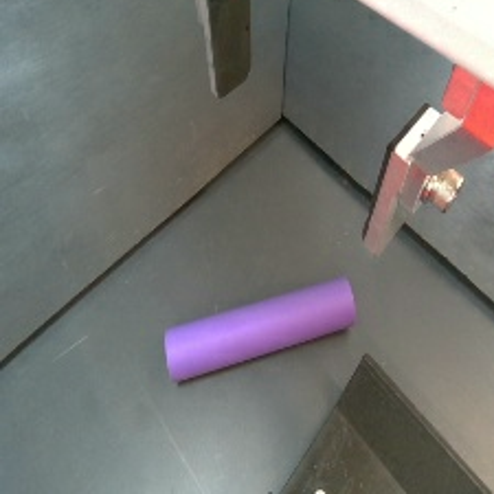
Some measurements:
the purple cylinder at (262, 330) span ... 0.149 meters
